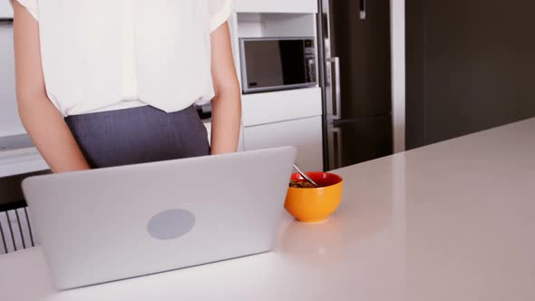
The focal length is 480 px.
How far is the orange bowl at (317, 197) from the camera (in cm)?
83.3
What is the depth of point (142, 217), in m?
0.603
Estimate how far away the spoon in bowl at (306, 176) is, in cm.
91.3
